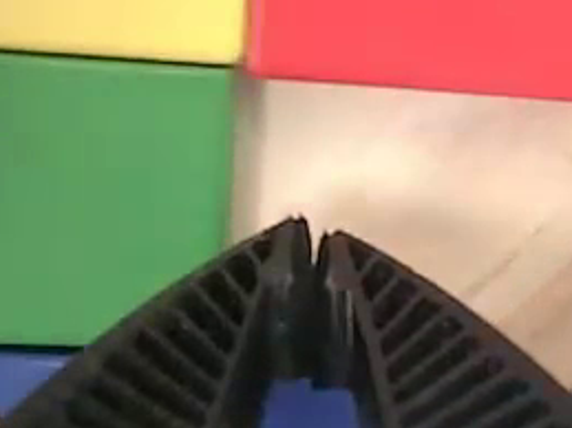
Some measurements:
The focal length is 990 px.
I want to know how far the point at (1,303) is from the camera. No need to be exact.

0.13m

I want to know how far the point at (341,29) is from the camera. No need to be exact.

0.12m

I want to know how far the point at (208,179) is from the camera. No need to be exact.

0.13m

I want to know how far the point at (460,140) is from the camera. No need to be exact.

0.13m

